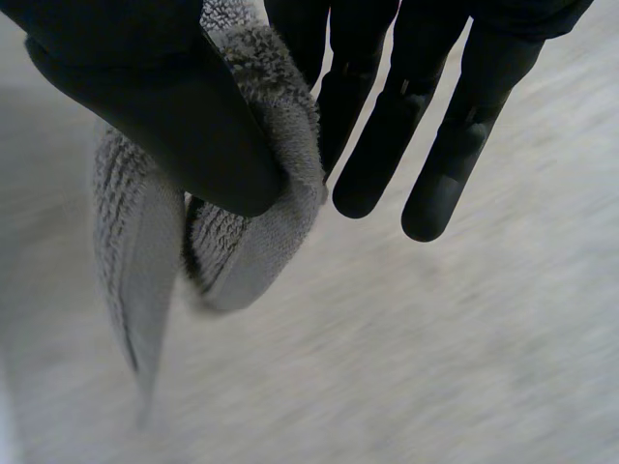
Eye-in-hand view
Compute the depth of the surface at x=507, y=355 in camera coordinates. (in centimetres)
Approx. 50.8 centimetres.

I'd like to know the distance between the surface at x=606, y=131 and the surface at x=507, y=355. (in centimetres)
Approx. 41.9 centimetres.

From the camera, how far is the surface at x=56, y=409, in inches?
Approx. 17.9 inches.

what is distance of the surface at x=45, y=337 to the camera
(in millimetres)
Approx. 481 millimetres.

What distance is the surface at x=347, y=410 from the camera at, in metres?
Approx. 0.474 metres.

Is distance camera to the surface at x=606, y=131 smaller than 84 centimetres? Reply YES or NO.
YES.

